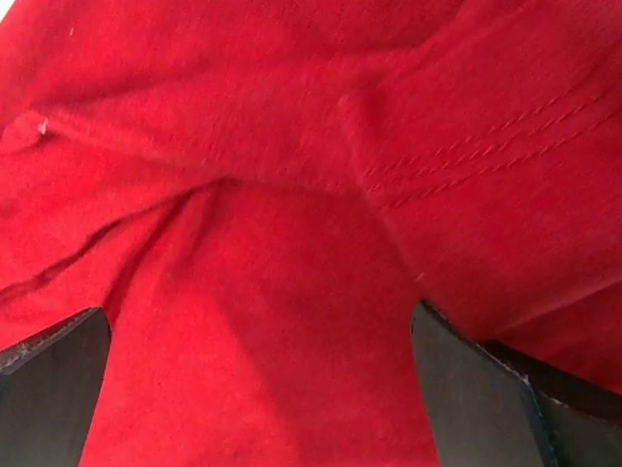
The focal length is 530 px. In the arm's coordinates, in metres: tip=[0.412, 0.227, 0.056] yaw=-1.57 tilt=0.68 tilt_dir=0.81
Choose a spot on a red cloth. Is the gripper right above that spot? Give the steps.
Red cloth: at (244, 136)
Spot straight below the gripper: (296, 284)
Gap right in the picture ≈ -0.010 m
Gap up in the picture ≈ 0.047 m
Picture right, in the arm's axes = (cos(yaw), sin(yaw)) = (cos(-1.57), sin(-1.57)) = (0.001, -1.000)
Picture up, in the arm's axes = (-sin(yaw), cos(yaw)) = (1.000, 0.001)
Move = gap right × picture right + gap up × picture up = -0.010 × (0.001, -1.000) + 0.047 × (1.000, 0.001) = (0.047, 0.010) m
New position = tip + move = (0.412, 0.227) + (0.047, 0.010) = (0.459, 0.237) m
Distance to move = √(0.047² + 0.010²) = 0.048 m
Lined up (within 0.02 m)? 0.048 ≥ 0.02, so no
